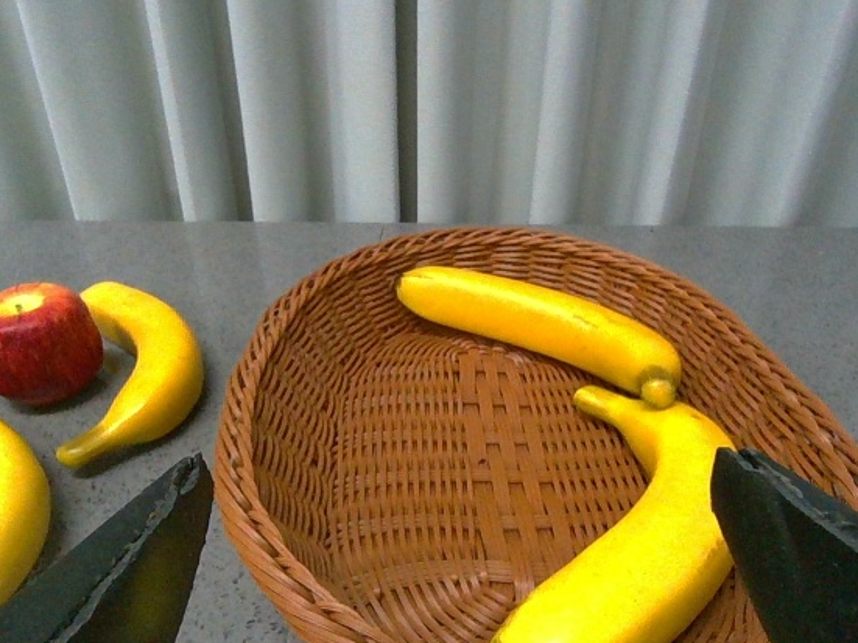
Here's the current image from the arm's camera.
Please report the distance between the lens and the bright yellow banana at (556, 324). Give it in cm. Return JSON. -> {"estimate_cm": 37}
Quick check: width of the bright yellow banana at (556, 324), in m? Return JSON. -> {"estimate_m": 0.04}
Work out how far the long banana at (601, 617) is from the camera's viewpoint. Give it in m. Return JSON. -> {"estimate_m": 0.20}
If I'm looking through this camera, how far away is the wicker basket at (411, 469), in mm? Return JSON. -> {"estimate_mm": 314}
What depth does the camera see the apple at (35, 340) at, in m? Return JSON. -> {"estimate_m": 0.35}
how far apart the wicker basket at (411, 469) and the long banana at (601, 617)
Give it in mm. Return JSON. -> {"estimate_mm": 129}
